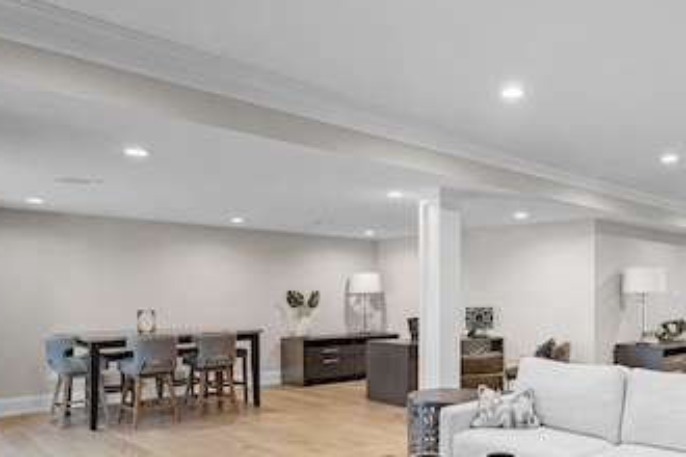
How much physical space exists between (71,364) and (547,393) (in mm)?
5059

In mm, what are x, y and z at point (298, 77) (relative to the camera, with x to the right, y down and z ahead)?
(-228, -852, 3701)

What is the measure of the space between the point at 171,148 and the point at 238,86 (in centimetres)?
82

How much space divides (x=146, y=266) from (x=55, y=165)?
11.8 feet

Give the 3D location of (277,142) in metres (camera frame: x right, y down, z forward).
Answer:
(-0.37, -0.51, 3.93)

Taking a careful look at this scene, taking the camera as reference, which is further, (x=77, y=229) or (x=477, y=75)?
(x=77, y=229)

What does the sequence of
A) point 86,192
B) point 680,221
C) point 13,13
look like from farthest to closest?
point 680,221, point 86,192, point 13,13

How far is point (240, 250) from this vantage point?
926 cm

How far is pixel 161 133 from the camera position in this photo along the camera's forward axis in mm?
3872

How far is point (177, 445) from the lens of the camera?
5.26m

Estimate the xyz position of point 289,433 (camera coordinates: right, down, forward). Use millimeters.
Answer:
(-478, 1937, 5580)

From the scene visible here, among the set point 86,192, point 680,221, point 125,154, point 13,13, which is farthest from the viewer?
point 680,221

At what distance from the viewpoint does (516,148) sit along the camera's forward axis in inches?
200

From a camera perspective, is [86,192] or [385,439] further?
[86,192]

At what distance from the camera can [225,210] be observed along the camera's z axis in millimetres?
7416

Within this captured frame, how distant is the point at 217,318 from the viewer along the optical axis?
29.3ft

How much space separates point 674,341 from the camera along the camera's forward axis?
7.11m

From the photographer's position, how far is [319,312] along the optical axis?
1006 cm

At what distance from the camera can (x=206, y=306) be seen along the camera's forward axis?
8900 mm

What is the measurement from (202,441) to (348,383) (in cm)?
369

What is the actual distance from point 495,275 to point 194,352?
421cm

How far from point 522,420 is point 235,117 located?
2.44m

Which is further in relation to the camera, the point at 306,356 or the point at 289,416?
the point at 306,356
